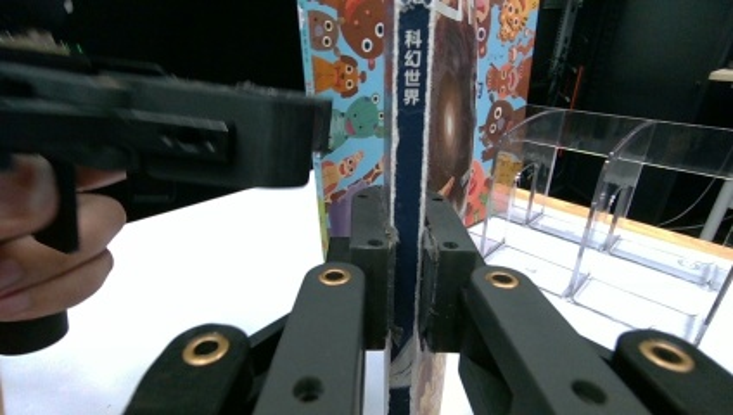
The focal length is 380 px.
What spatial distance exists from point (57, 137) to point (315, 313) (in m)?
0.072

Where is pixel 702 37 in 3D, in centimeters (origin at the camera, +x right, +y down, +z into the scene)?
(110.5, -55.8, 122.7)

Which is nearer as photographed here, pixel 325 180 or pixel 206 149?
pixel 206 149

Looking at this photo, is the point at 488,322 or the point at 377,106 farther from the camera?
the point at 377,106

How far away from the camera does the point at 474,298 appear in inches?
2.90

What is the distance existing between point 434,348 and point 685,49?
1.721m

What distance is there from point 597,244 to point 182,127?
1.317 ft

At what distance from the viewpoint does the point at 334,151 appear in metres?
0.274

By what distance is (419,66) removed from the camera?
0.225 ft

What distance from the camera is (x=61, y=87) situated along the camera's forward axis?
0.301ft

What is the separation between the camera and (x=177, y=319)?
0.283 metres

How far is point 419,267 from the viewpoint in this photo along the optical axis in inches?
3.32

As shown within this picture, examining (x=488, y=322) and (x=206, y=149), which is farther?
(x=206, y=149)

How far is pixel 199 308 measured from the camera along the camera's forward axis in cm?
29.4

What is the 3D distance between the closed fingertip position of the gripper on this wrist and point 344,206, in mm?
185

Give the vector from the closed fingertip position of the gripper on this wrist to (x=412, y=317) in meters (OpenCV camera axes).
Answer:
(0.002, 0.019, -0.026)

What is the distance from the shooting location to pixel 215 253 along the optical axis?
36.7cm

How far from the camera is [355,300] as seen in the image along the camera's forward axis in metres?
0.066

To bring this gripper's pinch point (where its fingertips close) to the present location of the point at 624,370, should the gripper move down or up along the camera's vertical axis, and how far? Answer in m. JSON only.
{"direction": "down", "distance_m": 0.019}

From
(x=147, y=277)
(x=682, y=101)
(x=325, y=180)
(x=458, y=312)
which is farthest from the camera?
(x=682, y=101)

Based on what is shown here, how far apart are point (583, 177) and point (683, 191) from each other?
441 mm

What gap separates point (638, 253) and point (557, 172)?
5.667ft

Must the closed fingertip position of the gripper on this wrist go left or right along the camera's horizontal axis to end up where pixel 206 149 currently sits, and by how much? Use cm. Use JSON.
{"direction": "left", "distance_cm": 4.8}

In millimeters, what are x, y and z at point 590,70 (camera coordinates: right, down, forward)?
(1049, -641, 1742)

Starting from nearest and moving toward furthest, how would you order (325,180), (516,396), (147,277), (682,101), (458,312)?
1. (516,396)
2. (458,312)
3. (325,180)
4. (147,277)
5. (682,101)

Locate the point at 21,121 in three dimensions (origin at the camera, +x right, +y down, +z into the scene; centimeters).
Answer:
(-7.2, -1.8, 7.8)
